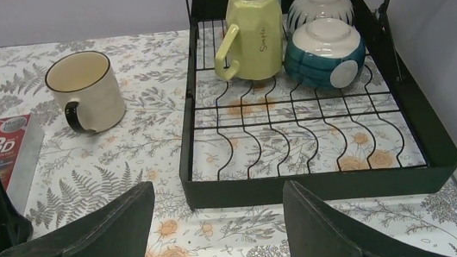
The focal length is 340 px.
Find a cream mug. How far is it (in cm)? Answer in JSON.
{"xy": [94, 90], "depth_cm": 44.0}
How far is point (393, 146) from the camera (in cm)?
42.2
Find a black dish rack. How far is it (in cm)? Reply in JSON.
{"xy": [403, 180], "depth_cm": 34.7}
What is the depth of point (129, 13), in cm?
65.2
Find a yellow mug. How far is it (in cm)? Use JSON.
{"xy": [253, 40], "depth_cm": 45.7}
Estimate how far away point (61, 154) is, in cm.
47.8
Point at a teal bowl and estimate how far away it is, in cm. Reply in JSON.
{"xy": [326, 47], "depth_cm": 45.0}
